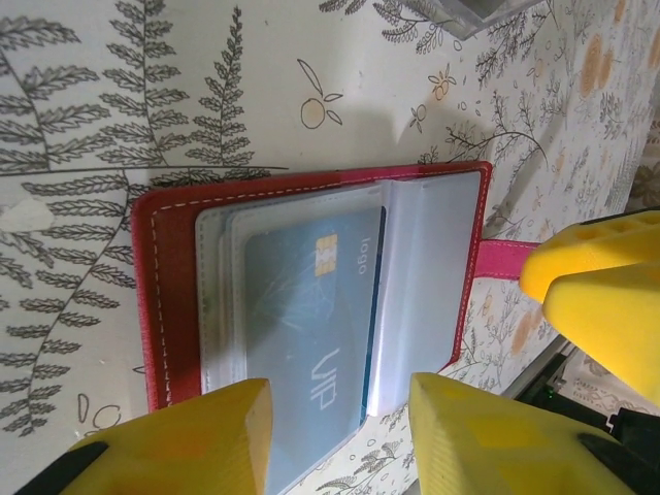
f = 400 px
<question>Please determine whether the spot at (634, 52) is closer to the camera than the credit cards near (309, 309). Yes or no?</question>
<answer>No</answer>
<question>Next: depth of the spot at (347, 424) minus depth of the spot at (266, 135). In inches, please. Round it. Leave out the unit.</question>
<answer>2</answer>
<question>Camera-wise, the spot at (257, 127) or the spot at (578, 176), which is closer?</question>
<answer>spot at (257, 127)</answer>
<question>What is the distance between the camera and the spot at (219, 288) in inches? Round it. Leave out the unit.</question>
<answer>4</answer>
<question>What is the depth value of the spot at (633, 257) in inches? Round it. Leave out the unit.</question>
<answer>6</answer>
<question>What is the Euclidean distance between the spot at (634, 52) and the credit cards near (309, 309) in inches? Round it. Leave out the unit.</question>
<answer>16</answer>
